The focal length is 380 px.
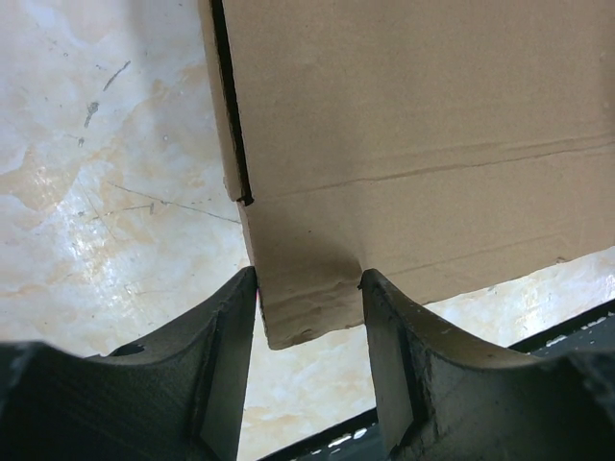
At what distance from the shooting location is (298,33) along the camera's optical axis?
126mm

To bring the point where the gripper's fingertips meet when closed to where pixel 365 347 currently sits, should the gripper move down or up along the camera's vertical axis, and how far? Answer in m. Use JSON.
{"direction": "down", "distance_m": 0.067}

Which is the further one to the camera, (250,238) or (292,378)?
(292,378)

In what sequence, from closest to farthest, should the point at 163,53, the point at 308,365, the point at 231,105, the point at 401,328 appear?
the point at 401,328 → the point at 231,105 → the point at 163,53 → the point at 308,365

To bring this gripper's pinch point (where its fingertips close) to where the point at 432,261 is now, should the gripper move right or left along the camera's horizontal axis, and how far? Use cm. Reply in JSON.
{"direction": "right", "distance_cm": 5.0}

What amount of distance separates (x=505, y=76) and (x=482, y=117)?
1.9cm

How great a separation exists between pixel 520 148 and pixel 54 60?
0.217 m

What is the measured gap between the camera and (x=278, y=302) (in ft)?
0.475

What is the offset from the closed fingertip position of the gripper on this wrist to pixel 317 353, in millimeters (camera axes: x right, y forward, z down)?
(3, 120, 69)

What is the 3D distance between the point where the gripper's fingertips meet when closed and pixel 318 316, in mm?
15

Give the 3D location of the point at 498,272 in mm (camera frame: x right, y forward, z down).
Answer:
(85, 171, 19)

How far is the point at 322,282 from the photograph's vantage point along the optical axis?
14.7 cm

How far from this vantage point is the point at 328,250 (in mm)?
144

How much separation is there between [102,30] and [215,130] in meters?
0.068

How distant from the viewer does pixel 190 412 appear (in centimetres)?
7.1

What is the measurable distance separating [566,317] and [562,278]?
0.138 feet

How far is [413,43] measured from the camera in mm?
138

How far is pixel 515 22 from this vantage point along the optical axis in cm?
14.8

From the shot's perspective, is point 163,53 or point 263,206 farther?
point 163,53

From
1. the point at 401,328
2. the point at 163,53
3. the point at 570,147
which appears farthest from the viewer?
the point at 163,53

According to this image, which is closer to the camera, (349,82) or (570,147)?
(349,82)

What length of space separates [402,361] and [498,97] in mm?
118

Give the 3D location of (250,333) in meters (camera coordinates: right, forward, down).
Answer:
(-0.022, 0.132, 0.036)

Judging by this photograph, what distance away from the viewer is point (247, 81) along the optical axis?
0.124m

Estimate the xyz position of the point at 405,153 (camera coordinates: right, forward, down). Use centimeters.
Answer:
(3.6, 14.4, -3.0)

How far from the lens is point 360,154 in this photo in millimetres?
139

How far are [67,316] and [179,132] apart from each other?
12.6 cm
